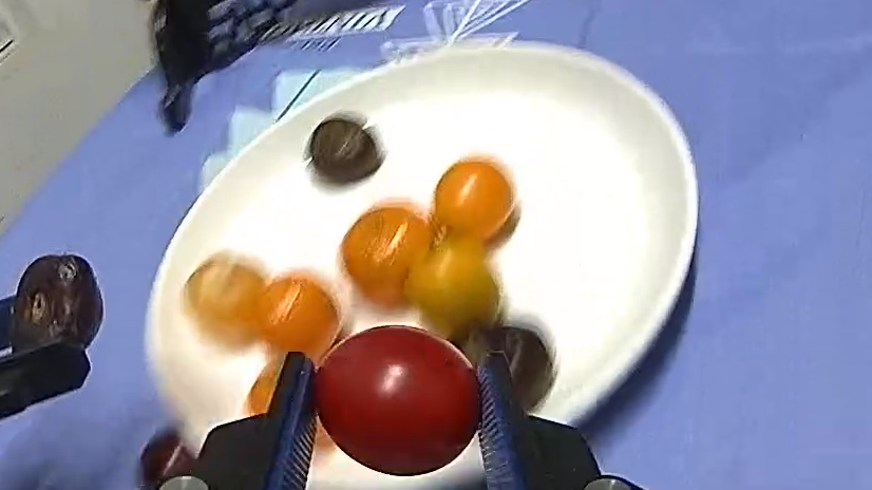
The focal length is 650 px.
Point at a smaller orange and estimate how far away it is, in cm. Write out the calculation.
Pixel: (384, 243)
Edge pixels: (361, 293), (404, 204)
Span in pixels = √((404 − 361)² + (293 − 204)²) = 99 px
Actual span ≈ 4.2 cm
Distance from the camera = focal length × actual span ÷ span in pixels = 650 × 4.2 ÷ 99 = 27.6 cm
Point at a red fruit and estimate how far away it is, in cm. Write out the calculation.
Pixel: (396, 395)
Edge pixels: (396, 325), (396, 473)
Span in pixels = 473 − 325 = 148 px
Actual span ≈ 2.7 cm
Distance from the camera = focal length × actual span ÷ span in pixels = 650 × 2.7 ÷ 148 = 11.9 cm
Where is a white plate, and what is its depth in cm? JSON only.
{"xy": [595, 257], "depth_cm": 26.5}
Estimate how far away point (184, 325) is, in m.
0.30
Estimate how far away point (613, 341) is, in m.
0.21
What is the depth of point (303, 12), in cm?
56.0
